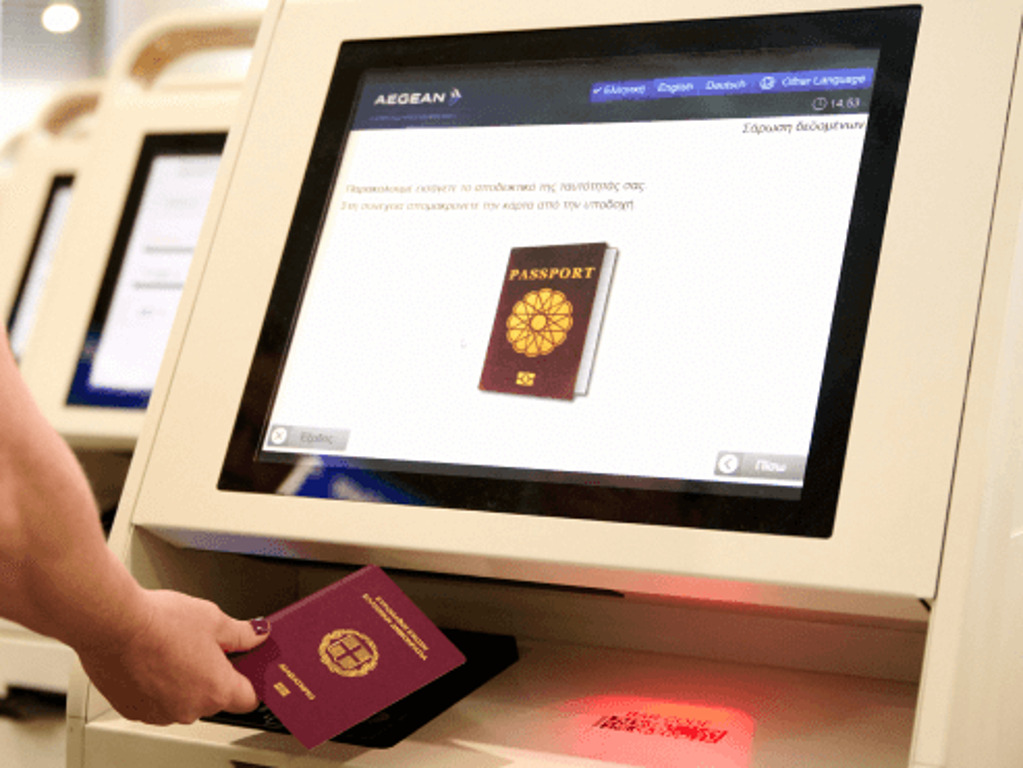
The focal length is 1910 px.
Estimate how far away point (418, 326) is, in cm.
131.2
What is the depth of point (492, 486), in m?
1.242
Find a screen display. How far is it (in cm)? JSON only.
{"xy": [588, 270], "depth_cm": 127.3}
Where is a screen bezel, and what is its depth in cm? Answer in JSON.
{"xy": [592, 486], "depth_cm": 121.6}
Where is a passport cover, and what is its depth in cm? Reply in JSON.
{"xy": [345, 656], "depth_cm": 120.8}
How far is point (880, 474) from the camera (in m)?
1.139
